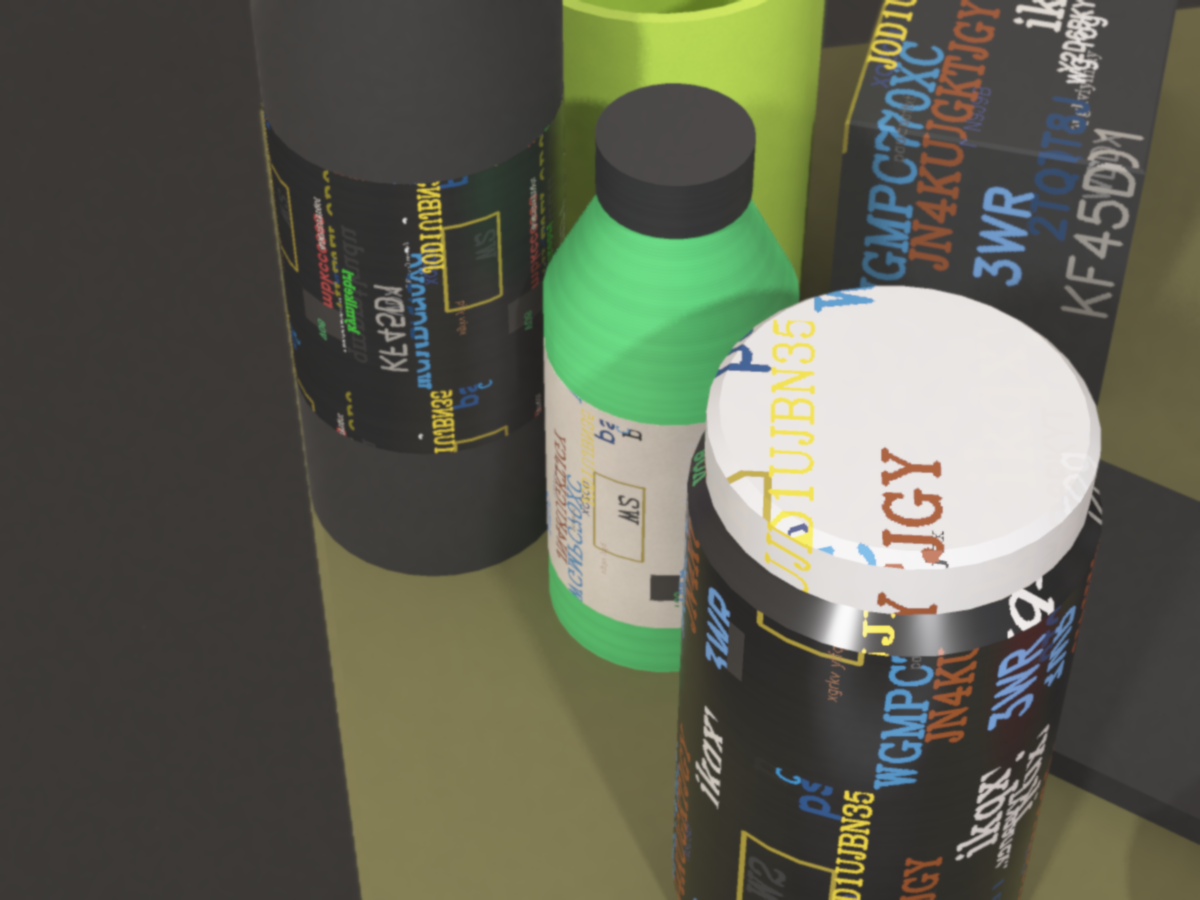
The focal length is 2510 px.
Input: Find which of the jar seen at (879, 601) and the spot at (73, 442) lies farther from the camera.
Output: spot at (73, 442)
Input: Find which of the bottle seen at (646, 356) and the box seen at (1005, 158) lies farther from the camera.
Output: box
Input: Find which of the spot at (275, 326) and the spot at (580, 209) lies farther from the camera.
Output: spot at (275, 326)
